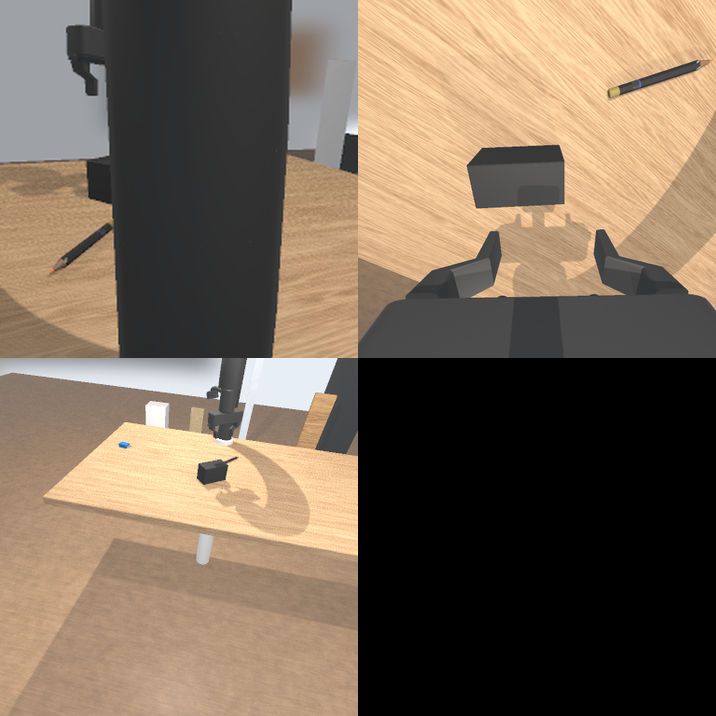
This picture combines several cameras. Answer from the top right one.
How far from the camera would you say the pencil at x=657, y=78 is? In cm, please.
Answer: About 21.5 cm.
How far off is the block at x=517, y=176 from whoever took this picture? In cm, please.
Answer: About 21.1 cm.
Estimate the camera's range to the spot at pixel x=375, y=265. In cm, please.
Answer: About 152.0 cm.
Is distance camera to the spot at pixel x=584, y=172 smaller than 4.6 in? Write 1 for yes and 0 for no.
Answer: 0
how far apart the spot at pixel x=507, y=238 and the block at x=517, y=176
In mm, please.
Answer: About 153 mm.
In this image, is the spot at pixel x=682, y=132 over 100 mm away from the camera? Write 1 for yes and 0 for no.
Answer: 1
